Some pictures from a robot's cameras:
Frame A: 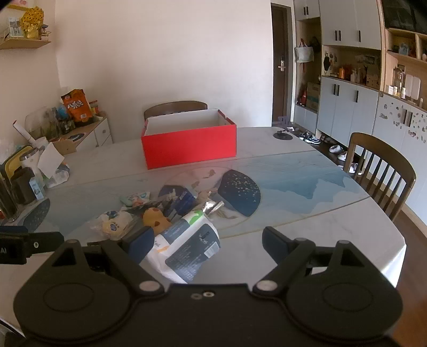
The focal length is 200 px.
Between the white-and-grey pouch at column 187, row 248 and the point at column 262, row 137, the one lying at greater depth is the point at column 262, row 137.
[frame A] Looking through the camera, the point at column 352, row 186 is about 46 centimetres away.
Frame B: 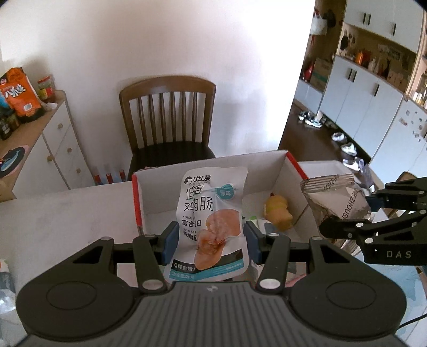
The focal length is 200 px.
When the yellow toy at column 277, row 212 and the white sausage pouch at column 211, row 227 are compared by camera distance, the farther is the yellow toy.
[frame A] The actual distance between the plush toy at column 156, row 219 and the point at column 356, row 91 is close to 244 centimetres.
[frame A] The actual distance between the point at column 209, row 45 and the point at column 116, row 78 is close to 69 centimetres.
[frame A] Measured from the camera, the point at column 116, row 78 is 115 centimetres away.
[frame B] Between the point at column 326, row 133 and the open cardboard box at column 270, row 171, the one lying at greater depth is the point at column 326, row 133.
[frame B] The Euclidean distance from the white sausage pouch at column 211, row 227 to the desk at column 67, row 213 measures 36 centimetres.
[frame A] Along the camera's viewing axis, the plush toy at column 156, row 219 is 34 centimetres out.
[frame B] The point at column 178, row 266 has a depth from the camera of 14 centimetres.
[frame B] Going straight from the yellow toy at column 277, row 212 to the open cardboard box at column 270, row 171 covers 9 centimetres.
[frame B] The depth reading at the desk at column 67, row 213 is 34 centimetres.
